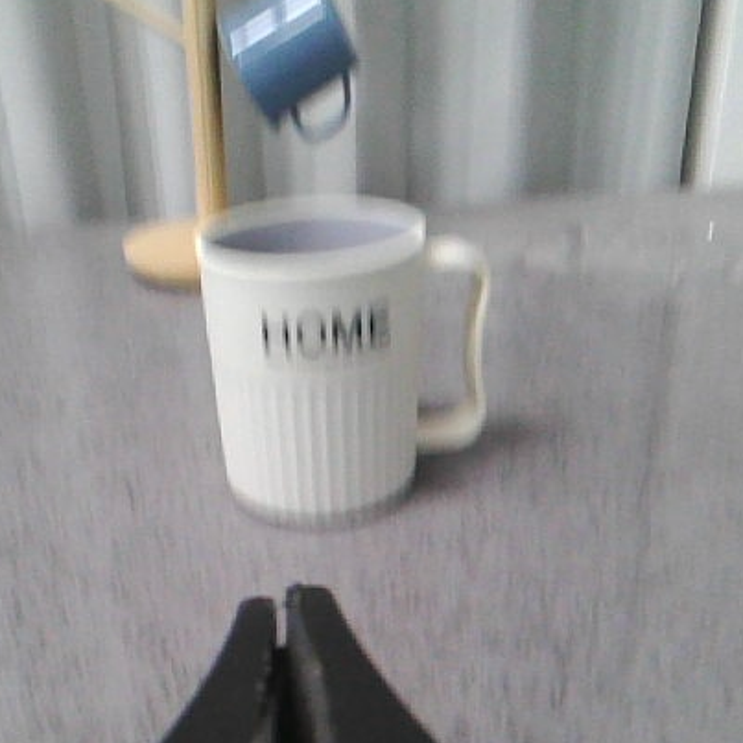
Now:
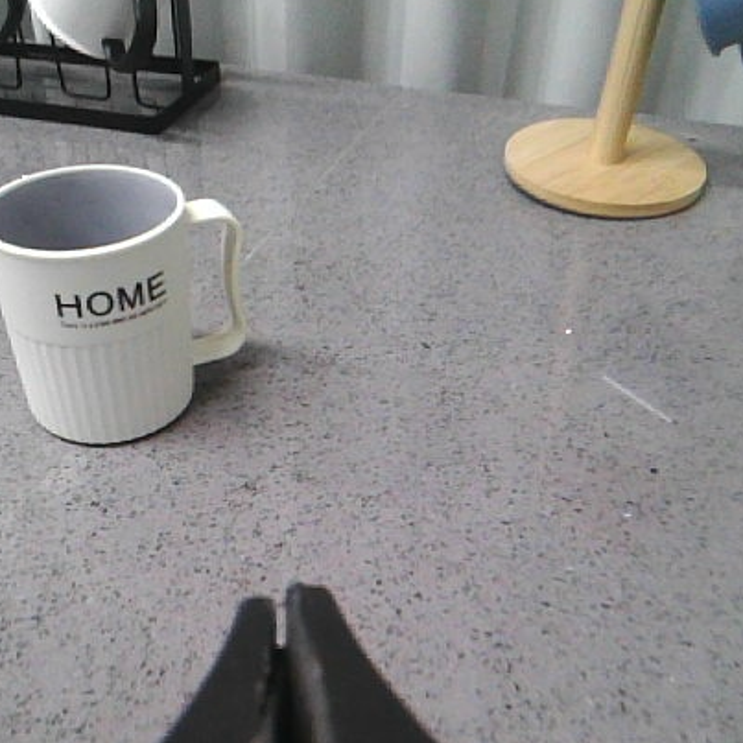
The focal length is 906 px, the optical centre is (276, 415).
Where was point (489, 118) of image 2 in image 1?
[115, 235]
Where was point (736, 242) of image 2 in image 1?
hidden
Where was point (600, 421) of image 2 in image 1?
hidden
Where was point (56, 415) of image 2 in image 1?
out of view
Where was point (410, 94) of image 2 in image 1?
[37, 229]
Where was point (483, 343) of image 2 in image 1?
[136, 403]
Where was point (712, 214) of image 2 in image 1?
hidden
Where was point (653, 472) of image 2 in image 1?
hidden
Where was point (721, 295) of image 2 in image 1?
hidden
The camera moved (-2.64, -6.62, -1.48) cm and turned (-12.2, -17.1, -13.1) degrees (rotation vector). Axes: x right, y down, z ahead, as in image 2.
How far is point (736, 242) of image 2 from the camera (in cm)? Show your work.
Same point in image 1: hidden, so can't triangulate
Depth by eye ≈ 53.3 cm
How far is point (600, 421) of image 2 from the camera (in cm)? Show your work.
Same point in image 1: hidden, so can't triangulate
Depth by eye ≈ 40.6 cm
